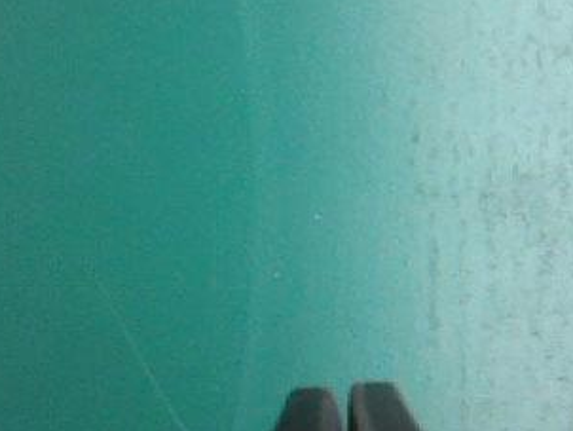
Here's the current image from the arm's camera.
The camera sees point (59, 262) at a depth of 37.4 cm.
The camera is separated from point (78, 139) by 38.9 cm.
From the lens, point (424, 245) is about 35.3 cm away.
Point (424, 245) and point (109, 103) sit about 14.4 cm from each other.
